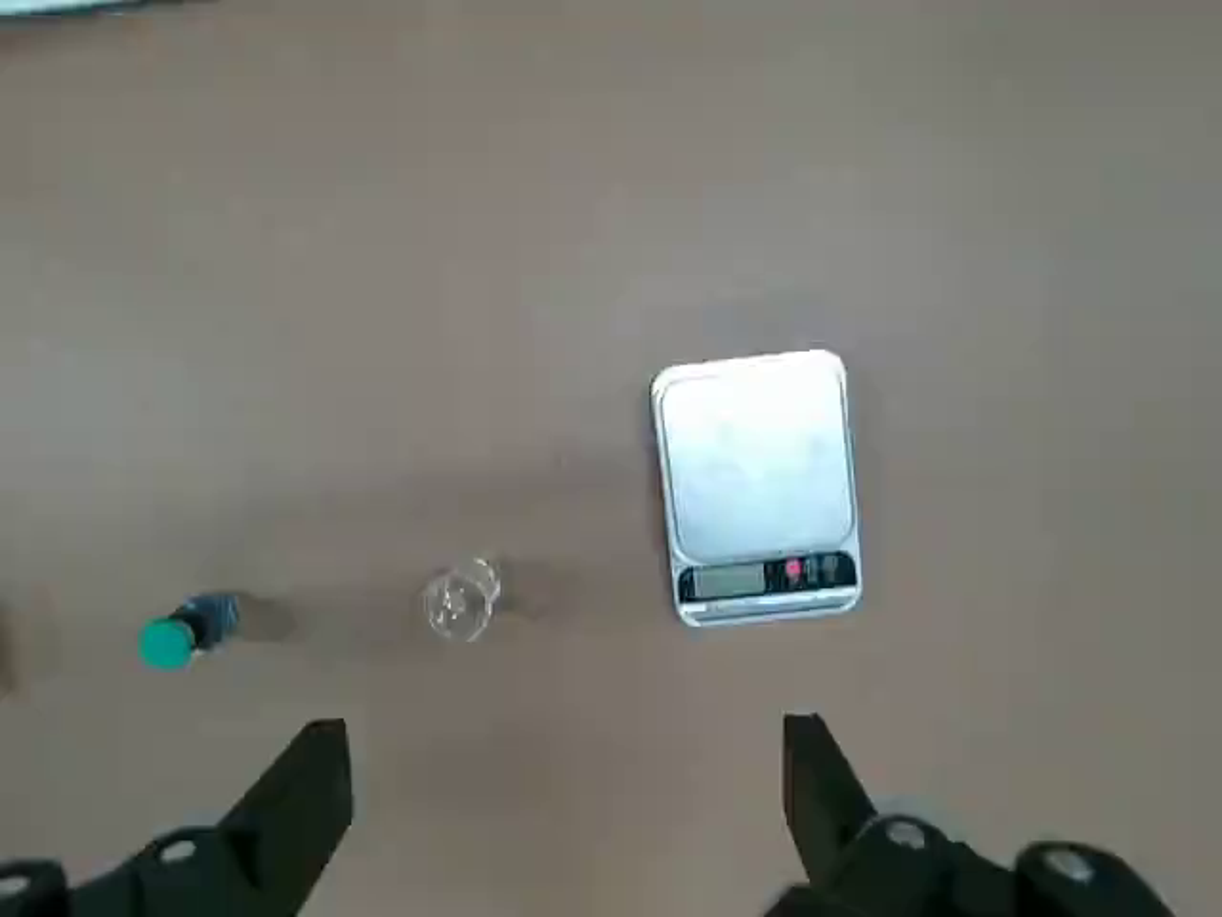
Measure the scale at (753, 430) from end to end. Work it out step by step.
Actual size: about 20.5 cm
Edges: (745, 357), (771, 619)
Size in the image = sqrt((771 - 745)^2 + (619 - 357)^2) = 263 px
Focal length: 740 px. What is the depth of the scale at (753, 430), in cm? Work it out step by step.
Distance = focal length * actual size / size in the image = 740 * 20.5 / 263 = 57.7 cm
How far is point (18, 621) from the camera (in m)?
0.618
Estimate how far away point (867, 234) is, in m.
0.567
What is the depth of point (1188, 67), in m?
0.549
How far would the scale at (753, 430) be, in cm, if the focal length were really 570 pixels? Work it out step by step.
Distance = focal length * actual size / size in the image = 570 * 20.5 / 263 = 44.4 cm
